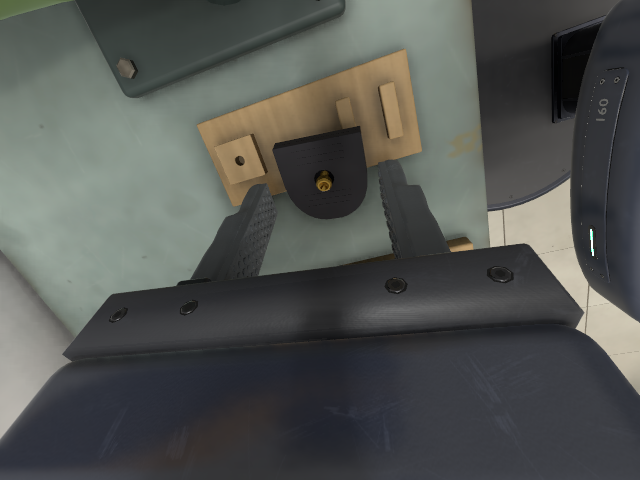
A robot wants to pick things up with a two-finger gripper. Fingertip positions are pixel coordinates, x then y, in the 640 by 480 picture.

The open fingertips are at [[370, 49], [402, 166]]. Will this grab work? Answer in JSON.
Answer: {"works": true}

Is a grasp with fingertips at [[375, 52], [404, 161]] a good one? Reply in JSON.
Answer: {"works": true}

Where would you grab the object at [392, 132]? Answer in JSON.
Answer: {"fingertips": [[377, 60], [398, 156]]}

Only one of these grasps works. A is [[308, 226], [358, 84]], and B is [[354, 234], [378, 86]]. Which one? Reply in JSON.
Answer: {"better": "A", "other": "slips"}

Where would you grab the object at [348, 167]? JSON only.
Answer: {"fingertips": [[266, 176], [383, 154]]}

